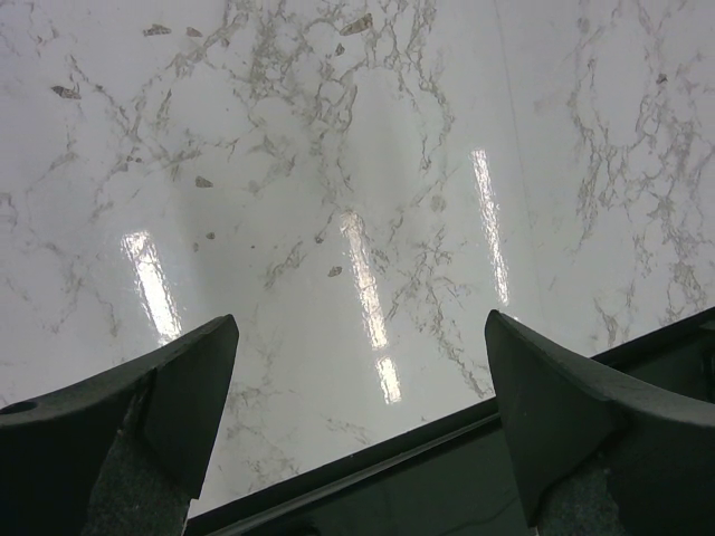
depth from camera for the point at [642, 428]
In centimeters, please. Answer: 6.5 cm
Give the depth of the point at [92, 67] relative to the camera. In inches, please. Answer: 9.8 in
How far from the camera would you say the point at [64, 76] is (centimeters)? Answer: 24.6 cm
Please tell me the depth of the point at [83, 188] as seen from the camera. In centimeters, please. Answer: 25.5 cm
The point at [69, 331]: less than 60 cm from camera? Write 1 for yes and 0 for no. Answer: 1
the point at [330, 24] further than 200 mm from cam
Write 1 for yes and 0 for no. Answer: 1
